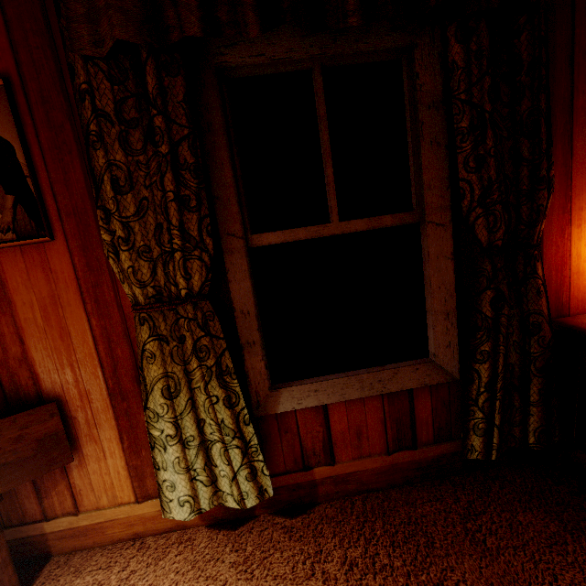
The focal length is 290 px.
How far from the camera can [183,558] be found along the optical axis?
1411 millimetres

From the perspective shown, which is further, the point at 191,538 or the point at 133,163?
the point at 191,538

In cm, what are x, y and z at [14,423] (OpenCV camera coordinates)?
(-121, 57, 127)

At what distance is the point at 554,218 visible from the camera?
145 cm

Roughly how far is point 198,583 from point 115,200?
166cm

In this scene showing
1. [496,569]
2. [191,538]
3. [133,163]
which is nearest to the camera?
[133,163]

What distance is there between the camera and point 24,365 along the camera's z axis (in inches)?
53.3

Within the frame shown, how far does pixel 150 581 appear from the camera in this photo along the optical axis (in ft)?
4.37

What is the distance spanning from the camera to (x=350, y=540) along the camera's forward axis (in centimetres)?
138

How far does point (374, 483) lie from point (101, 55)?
7.42 feet

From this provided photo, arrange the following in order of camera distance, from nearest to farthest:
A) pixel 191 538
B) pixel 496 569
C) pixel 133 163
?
pixel 133 163, pixel 496 569, pixel 191 538

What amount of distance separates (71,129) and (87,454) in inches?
59.0

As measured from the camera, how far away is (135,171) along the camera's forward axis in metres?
1.12

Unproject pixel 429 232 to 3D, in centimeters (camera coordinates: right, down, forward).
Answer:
(65, -29, 139)

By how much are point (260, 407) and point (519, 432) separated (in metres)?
1.30

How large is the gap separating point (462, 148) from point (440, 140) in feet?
0.41

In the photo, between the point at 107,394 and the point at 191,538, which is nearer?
the point at 107,394

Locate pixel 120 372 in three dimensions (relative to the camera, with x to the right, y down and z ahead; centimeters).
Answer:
(-82, 38, 139)

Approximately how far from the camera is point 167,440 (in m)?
1.28

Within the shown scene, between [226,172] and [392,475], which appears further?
[392,475]

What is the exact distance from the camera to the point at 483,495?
150 cm

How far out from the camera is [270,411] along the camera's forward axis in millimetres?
1441

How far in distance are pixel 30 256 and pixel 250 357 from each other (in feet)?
3.47
